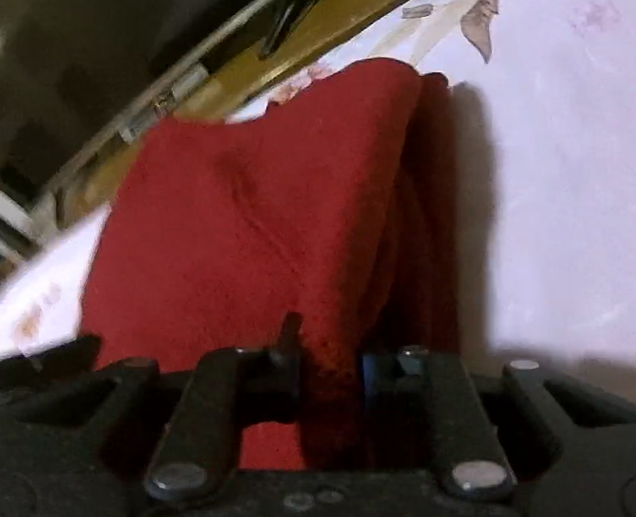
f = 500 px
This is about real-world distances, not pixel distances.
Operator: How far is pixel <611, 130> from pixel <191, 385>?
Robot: 0.158 metres.
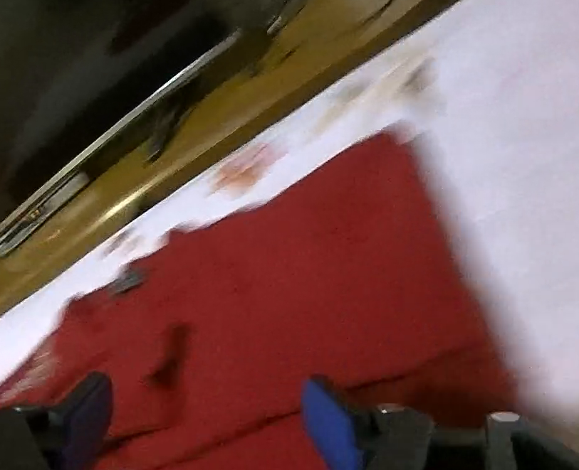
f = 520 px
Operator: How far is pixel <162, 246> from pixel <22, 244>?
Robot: 0.769 metres.
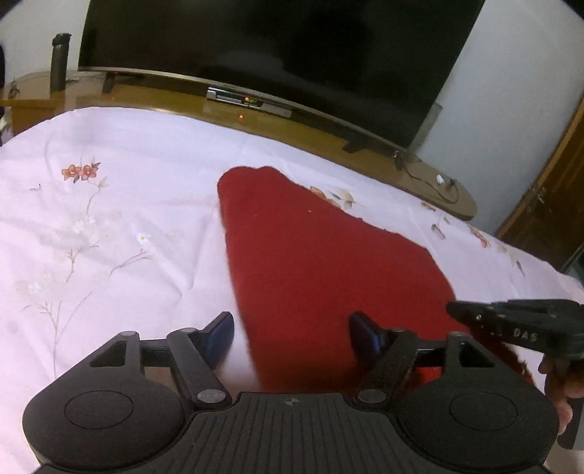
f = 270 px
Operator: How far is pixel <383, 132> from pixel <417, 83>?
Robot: 0.205 metres.
